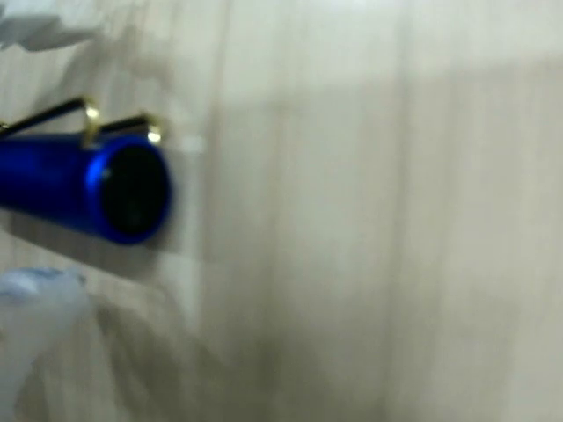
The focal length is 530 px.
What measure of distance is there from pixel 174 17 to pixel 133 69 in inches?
0.41

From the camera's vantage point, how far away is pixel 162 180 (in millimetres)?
60

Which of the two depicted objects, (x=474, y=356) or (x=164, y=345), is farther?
(x=164, y=345)

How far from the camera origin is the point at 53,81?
8.4 cm

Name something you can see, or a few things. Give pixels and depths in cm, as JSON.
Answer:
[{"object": "blue pen", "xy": [84, 185], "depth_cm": 5.3}]

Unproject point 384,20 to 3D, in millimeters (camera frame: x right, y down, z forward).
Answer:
(8, -21, 50)

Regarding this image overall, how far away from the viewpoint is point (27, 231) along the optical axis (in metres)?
0.091

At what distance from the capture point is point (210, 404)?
0.211ft

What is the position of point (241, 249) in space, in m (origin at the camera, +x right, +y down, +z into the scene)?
(-0.007, 0.003, 0.061)

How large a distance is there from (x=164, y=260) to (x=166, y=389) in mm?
19

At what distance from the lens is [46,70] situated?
86 millimetres

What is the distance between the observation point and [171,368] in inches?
2.67

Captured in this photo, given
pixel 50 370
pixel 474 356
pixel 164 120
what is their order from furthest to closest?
pixel 50 370, pixel 164 120, pixel 474 356

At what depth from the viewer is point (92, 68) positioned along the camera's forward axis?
0.251ft

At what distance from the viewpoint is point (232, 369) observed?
0.062m
